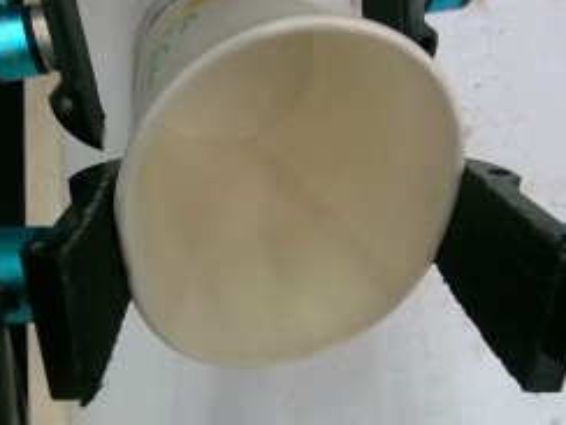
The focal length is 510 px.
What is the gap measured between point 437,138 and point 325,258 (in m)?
0.039

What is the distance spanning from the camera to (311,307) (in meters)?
0.111

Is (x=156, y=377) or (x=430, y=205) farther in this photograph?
(x=156, y=377)

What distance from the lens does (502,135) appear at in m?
0.249

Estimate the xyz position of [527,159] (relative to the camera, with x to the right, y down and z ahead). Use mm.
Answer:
(116, -25, 248)

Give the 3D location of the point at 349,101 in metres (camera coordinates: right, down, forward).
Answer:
(0.015, -0.026, 0.120)

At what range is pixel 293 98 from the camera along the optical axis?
0.515 ft

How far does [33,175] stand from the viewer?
19.7cm

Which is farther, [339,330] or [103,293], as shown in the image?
[339,330]

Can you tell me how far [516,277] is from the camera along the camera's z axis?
0.084m

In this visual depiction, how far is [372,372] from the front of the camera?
203mm

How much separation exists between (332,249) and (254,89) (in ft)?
0.207

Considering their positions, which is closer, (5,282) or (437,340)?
(5,282)

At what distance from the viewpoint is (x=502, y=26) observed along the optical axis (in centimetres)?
26.8

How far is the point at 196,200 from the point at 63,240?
0.062 metres

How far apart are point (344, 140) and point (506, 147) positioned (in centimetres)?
15.2

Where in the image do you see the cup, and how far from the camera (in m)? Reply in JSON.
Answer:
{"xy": [284, 175], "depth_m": 0.147}

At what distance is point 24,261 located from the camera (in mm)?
70
